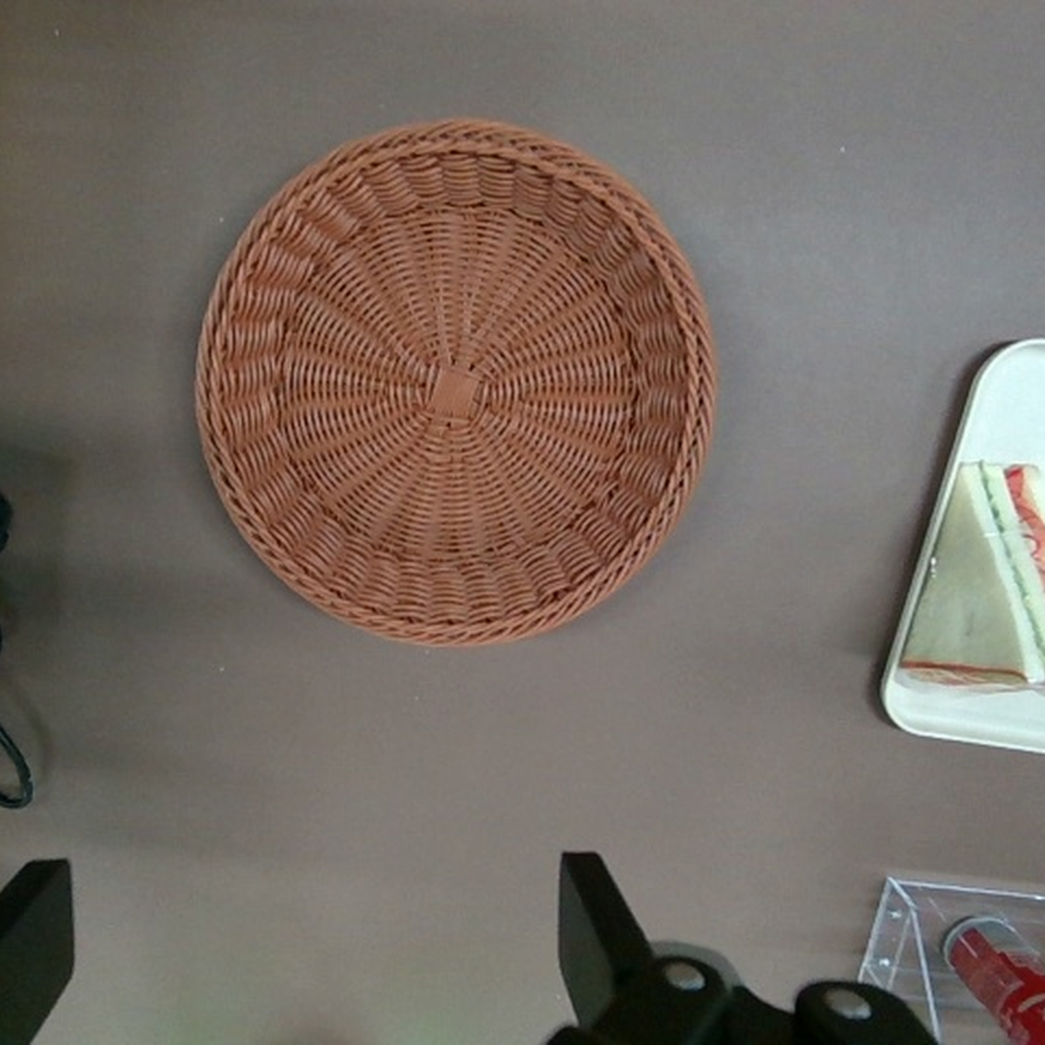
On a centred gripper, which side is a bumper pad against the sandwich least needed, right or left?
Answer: left
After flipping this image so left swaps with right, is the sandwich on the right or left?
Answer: left
